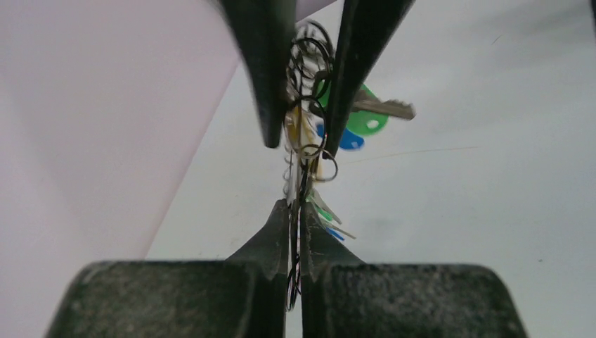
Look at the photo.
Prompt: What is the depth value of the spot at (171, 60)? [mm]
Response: 717mm

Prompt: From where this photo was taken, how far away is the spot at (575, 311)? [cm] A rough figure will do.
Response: 20cm

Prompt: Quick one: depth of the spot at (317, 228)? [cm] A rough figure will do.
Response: 11cm

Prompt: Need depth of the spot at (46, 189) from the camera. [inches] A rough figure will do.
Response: 21in

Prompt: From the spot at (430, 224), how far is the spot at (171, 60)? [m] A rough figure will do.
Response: 0.68m

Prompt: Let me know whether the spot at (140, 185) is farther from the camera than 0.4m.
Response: yes

